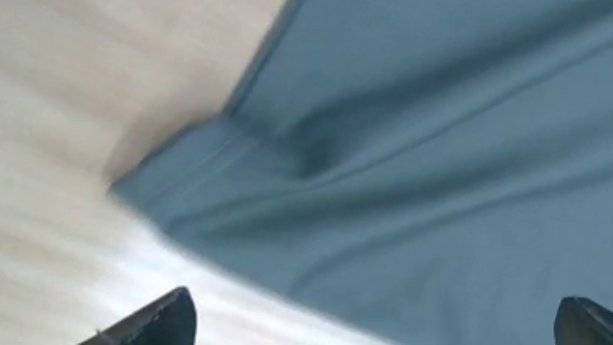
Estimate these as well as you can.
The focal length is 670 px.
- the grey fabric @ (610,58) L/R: Right.
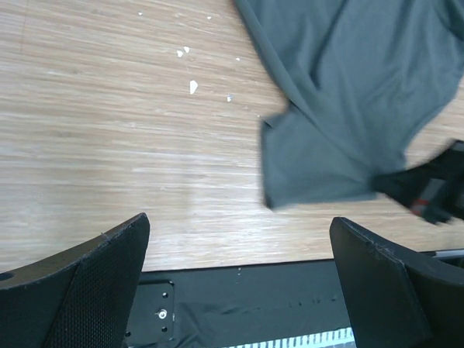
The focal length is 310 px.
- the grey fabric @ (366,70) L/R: Right.
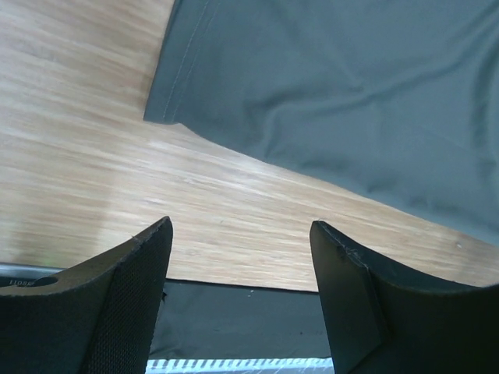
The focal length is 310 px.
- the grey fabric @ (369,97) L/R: Right.
